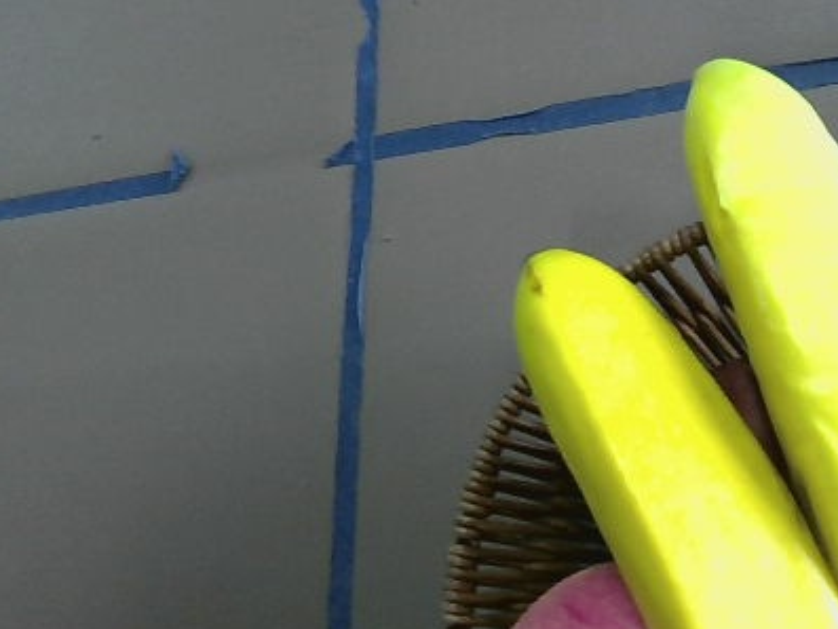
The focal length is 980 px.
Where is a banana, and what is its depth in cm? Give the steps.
Location: (712, 545)
Opposite edges: (625, 579), (794, 506)
Apparent span = sqrt((794 - 625)^2 + (579 - 506)^2) = 184 px
Physical span: about 3.8 cm
Distance from the camera = focal length * physical span / apparent span = 980 * 3.8 / 184 = 20.2 cm
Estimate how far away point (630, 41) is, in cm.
34.2
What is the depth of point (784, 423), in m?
0.208
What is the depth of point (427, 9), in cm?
38.0
